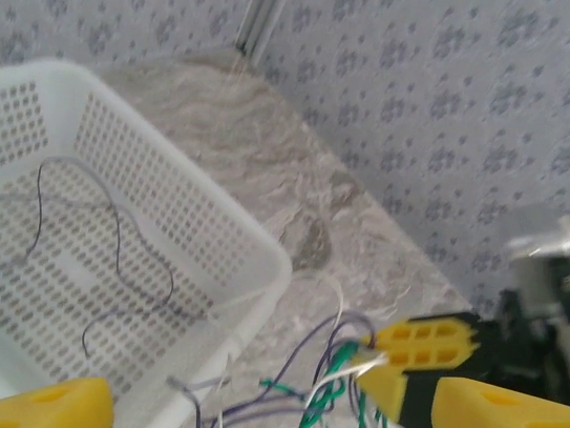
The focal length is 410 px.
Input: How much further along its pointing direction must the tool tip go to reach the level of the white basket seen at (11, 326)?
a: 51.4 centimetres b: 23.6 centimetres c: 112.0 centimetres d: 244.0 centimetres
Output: b
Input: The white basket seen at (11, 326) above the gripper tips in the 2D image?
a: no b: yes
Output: b
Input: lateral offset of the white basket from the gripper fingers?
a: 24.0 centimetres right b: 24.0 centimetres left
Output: b
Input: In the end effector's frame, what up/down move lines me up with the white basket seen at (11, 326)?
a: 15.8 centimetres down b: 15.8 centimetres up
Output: a
